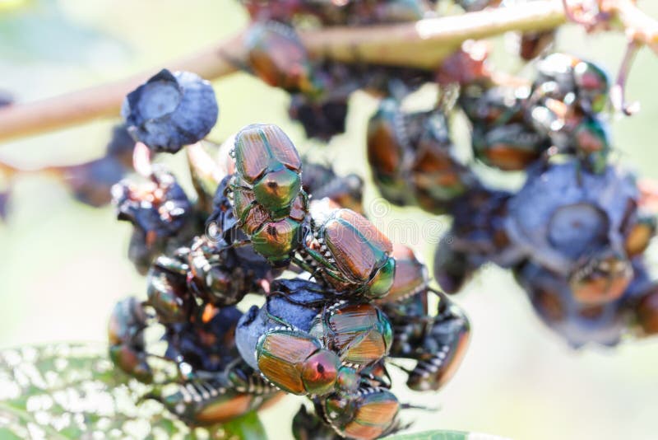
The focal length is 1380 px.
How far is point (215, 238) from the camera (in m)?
0.17
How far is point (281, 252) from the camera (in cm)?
15.8
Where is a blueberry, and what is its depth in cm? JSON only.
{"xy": [285, 311], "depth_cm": 16.3}
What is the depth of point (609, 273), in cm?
20.8
